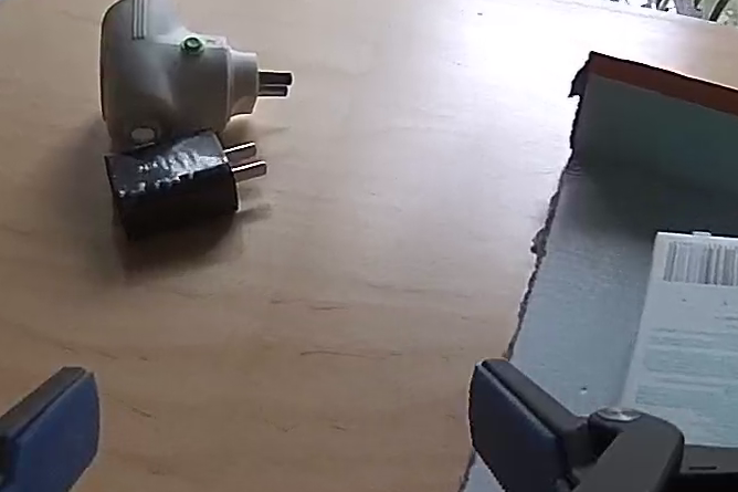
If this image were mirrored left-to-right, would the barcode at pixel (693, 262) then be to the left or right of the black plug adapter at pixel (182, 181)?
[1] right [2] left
2
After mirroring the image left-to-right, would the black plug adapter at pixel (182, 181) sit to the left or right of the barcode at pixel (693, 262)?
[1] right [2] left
1
